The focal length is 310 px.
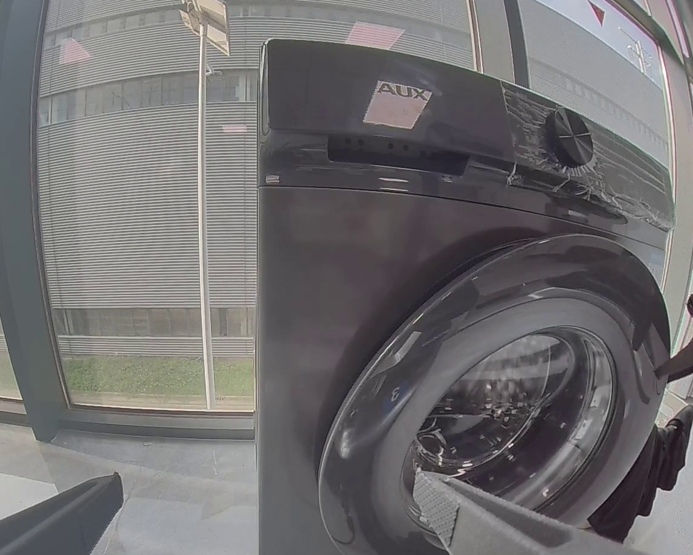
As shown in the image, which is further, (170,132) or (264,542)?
(170,132)

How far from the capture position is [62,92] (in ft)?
2.02

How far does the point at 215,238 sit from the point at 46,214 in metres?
0.55

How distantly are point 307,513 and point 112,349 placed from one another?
2.794ft

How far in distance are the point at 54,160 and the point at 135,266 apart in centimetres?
42.3

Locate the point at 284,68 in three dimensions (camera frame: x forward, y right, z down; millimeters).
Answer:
(212, -38, -157)

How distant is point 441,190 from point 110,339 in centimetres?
98.6

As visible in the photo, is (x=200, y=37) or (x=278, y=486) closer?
(x=278, y=486)

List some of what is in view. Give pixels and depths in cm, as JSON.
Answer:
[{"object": "machine", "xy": [429, 279], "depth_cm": 27.3}]

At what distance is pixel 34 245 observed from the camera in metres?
0.64

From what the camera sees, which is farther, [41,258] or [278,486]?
[41,258]

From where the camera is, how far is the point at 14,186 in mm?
548

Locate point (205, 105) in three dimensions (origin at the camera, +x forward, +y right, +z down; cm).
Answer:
(74.9, -35.6, -48.4)

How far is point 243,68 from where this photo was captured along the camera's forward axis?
2.488ft

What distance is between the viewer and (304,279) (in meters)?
0.24

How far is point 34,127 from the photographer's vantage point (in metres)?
0.60

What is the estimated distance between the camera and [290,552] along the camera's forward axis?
30.1 cm

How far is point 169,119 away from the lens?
2.396 ft
